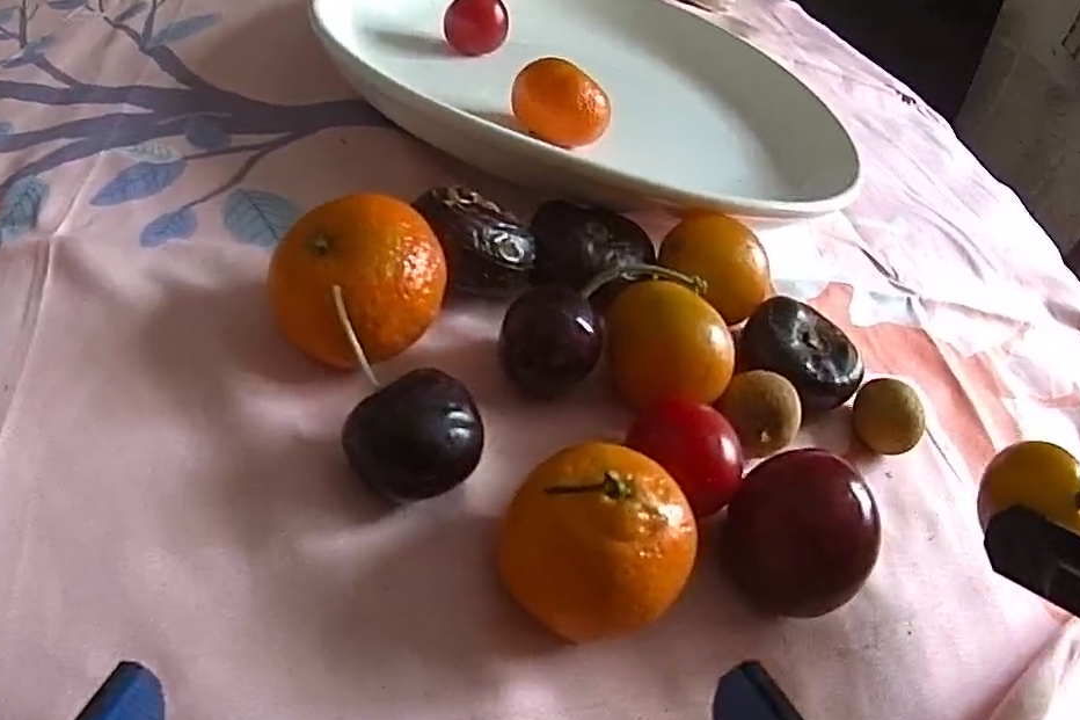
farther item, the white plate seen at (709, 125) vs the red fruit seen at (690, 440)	white plate
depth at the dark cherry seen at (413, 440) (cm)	14.8
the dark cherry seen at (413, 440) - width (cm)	3.0
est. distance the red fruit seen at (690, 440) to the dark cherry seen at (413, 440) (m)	0.062
